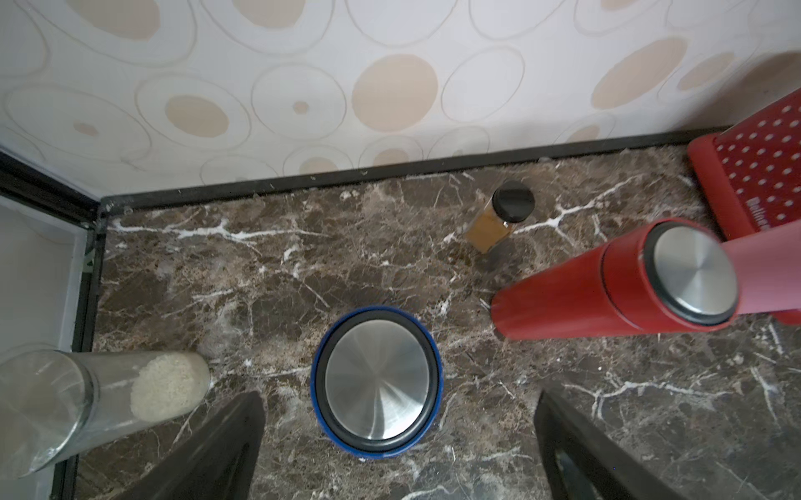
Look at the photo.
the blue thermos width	63 mm
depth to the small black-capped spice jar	307 mm
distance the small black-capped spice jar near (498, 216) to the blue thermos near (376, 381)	232 mm
